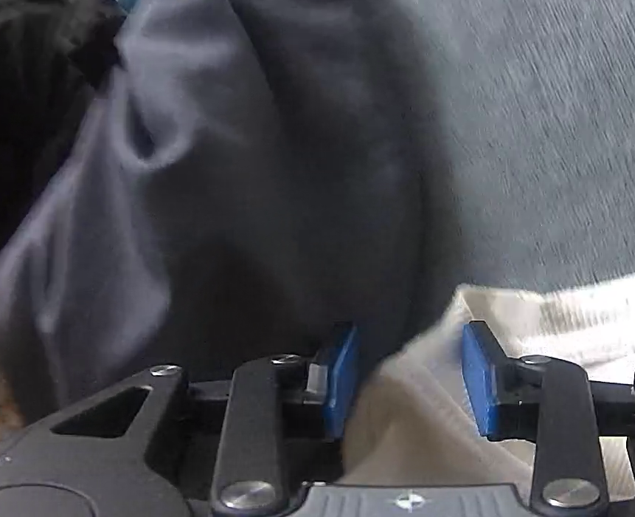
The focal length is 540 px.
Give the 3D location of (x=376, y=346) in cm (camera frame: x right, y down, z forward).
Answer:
(1.8, 2.8, 17.3)

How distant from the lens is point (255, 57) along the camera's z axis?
171 millimetres

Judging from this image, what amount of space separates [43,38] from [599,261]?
24.1 cm

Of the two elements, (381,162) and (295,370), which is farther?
(381,162)

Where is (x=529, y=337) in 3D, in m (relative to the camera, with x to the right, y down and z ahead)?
(0.063, 0.025, 0.157)

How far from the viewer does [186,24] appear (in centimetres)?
17.0

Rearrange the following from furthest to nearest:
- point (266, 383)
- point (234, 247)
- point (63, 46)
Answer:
point (63, 46)
point (234, 247)
point (266, 383)

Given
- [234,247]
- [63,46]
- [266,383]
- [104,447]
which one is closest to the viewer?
[104,447]

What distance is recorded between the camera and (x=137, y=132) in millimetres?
164

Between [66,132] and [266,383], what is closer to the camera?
[266,383]

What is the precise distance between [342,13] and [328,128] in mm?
49

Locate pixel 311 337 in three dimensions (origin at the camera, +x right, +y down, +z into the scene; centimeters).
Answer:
(-0.2, 2.3, 16.4)

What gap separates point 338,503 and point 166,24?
16.3 centimetres

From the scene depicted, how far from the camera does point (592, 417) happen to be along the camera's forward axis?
0.073m

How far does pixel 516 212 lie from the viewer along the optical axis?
6.70 inches

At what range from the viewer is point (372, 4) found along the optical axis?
21.4cm

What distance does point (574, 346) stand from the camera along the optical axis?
0.476 feet

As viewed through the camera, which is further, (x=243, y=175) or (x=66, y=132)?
(x=66, y=132)

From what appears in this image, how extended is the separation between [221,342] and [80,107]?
0.124 meters

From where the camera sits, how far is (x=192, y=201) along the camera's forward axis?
152mm

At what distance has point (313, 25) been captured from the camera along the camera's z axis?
183 mm

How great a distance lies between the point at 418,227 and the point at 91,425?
0.131 metres
